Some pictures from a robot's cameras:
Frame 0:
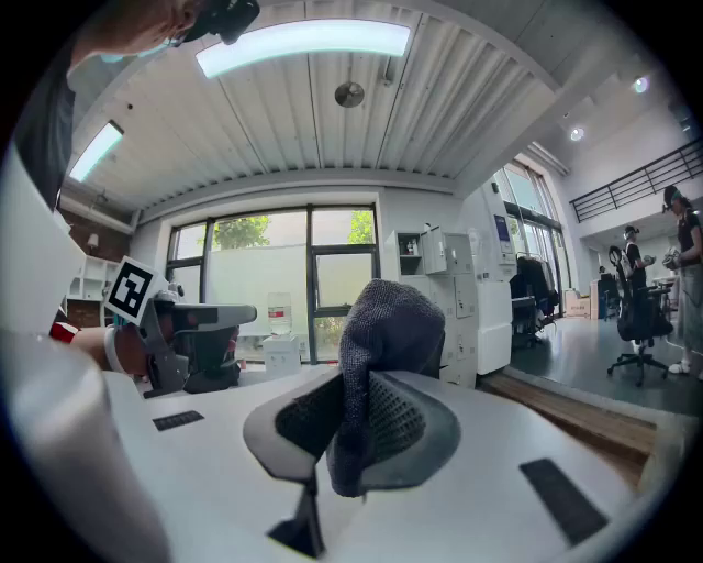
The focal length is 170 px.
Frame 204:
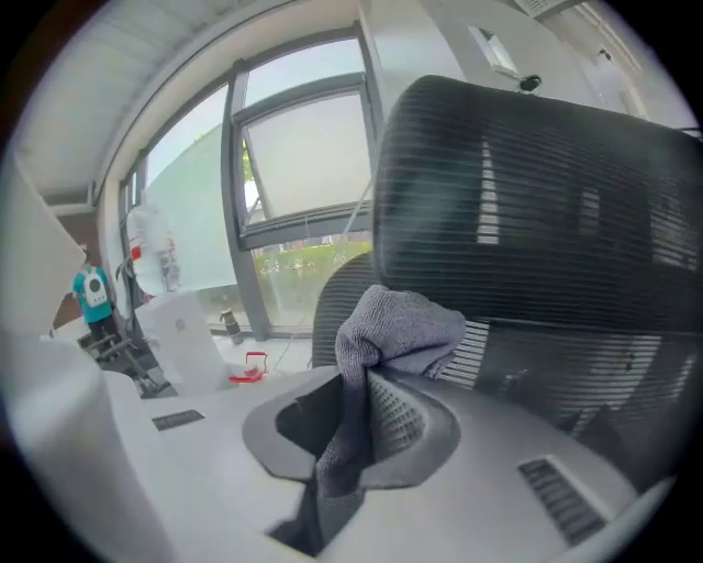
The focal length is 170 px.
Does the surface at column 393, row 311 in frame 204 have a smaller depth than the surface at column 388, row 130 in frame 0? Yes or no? Yes
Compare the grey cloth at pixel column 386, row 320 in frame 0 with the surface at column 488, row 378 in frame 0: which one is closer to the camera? The grey cloth at pixel column 386, row 320 in frame 0
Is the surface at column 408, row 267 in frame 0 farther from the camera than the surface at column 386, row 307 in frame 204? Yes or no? Yes
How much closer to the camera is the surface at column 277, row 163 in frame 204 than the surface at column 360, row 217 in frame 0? 158 cm
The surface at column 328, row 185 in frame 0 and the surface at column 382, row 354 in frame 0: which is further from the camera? The surface at column 328, row 185 in frame 0
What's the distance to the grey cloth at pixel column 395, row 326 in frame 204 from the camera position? ~10 cm
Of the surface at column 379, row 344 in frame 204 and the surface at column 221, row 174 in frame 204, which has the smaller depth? The surface at column 379, row 344 in frame 204
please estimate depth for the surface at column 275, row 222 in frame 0 ~229 cm
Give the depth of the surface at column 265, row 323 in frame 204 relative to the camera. ~113 cm
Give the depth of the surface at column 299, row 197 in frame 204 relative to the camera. ~92 cm
